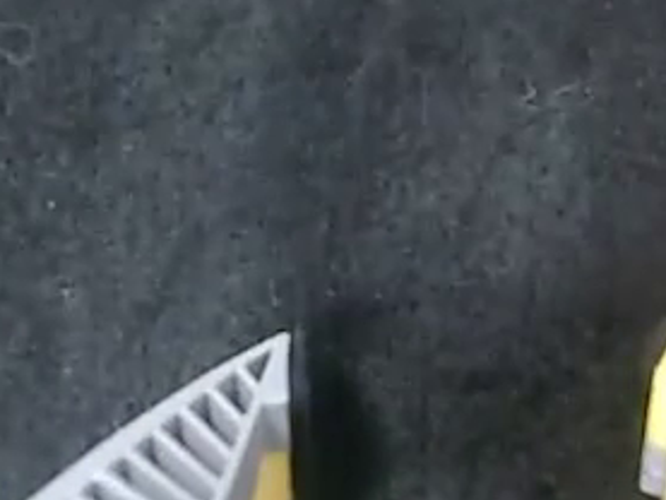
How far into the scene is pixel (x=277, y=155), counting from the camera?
Approximately 12.8 cm.
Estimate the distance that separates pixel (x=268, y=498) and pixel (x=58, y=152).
4.9 cm
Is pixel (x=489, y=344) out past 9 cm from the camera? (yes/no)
Yes.
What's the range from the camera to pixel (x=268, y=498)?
The camera is 11.1 cm from pixel (x=268, y=498).
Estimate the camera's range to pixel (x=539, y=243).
The camera is 12.6 cm from pixel (x=539, y=243).
